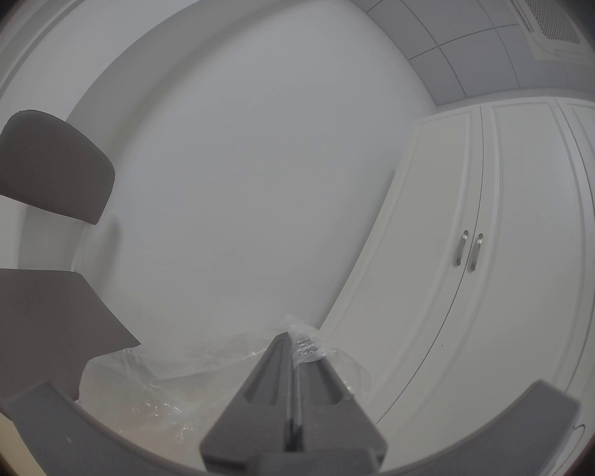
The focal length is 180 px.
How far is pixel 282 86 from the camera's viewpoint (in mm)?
675

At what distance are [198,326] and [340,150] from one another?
1.064m

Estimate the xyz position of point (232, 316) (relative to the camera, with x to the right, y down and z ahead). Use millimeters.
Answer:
(-289, 349, 724)

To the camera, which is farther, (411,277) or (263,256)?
(263,256)

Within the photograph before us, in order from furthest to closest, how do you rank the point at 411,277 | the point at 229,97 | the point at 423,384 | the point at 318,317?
the point at 318,317 > the point at 229,97 > the point at 411,277 > the point at 423,384

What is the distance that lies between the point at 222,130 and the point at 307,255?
64.9 cm

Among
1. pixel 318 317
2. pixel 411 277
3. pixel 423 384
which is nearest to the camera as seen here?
pixel 423 384

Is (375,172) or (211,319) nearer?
(211,319)

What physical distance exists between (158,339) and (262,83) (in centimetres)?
120.4

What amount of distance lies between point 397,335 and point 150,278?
0.876m

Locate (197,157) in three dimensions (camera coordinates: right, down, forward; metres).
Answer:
(-0.368, -0.303, 0.580)

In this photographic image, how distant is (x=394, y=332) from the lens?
0.453m

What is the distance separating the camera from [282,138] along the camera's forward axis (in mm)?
715

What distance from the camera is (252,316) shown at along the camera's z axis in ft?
2.520

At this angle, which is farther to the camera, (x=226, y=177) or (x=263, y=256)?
(x=263, y=256)

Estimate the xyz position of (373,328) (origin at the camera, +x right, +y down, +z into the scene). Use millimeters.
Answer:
(247, 288, 510)

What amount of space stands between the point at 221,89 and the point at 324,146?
1.721ft

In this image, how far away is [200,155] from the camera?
22.99 inches

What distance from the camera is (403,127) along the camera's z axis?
1080 millimetres

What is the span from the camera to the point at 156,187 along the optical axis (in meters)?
0.528

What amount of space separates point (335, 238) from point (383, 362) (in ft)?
1.993

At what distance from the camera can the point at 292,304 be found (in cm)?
85.5

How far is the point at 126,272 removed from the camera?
19.85 inches
